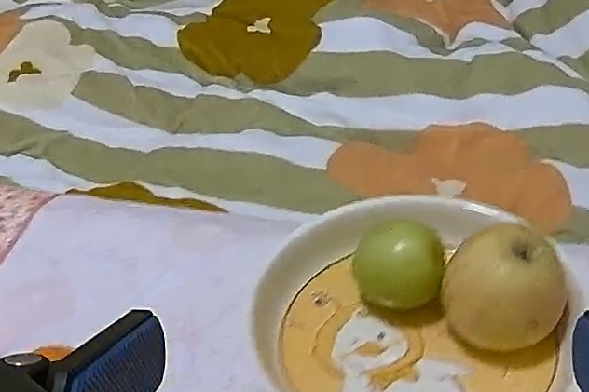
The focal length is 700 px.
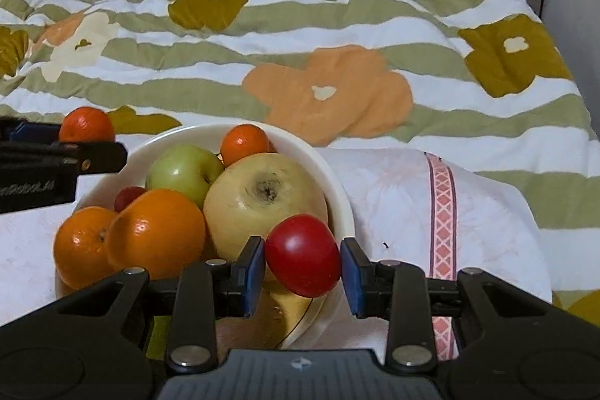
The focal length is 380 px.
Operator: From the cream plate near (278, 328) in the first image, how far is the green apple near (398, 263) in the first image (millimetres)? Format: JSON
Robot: {"answer_mm": 80}
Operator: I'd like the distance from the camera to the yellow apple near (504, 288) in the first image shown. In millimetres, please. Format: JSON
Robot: {"answer_mm": 355}
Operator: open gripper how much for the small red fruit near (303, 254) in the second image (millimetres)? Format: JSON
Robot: {"answer_mm": 27}
